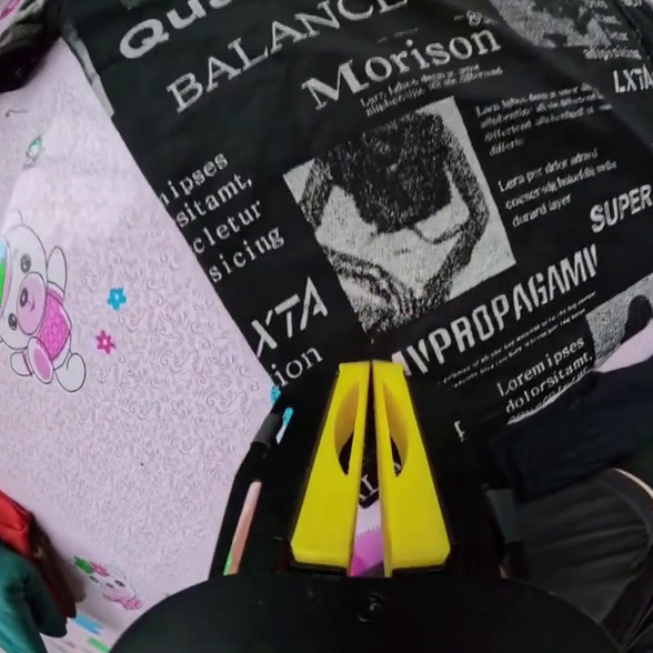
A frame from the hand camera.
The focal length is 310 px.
Q: Judging by depth only, is the spot at column 455, row 320 nearer to the viewer than the spot at column 299, row 108? (Y/N)
A: N
Q: How far does the spot at column 452, row 370 sit from the spot at column 269, row 353? Measure in cm. A rough figure will do. Leave out the unit.
A: 13
Q: Camera distance of the spot at column 459, row 169? Measure in cm. A rough figure will do. Leave out the unit.
A: 18
Q: I'd like to know which is nearer the camera: the spot at column 248, row 404 or the spot at column 513, row 166.
A: spot at column 513, row 166
Q: How far away does the spot at column 269, row 353 sit from the point where this was shot? Measure in cm. A rough figure will do. Leave out the unit.
A: 22
Q: Estimate the camera's range to the spot at column 452, row 370. Measure in cm. A rough figure will do. Leave out the unit.
A: 21
Q: Could you tell me how far apart the spot at column 513, row 166 and the spot at column 299, row 108 really are? Measure in cm. A rough figure will do. Leave out the unit.
A: 14
